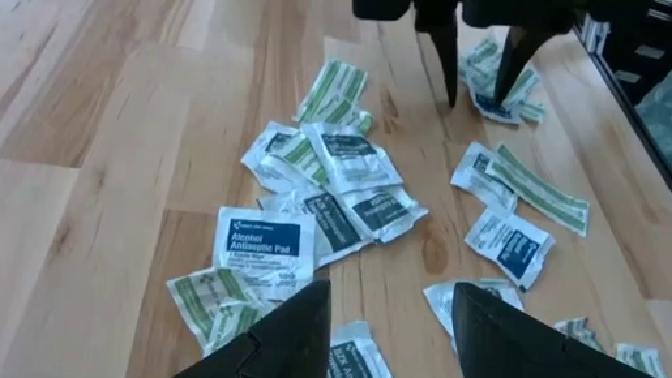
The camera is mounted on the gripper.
Q1. Suppose the picture is mirrored top-to-bottom. Is the pale green-striped strip packet at 563,209 then to the left or right of the white pad packet at 265,239?
A1. right

Q2. To line the pale green-striped strip packet at 563,209 up horizontally with the white pad packet at 265,239 in the image, which way should it slide, right or left?
A2. left

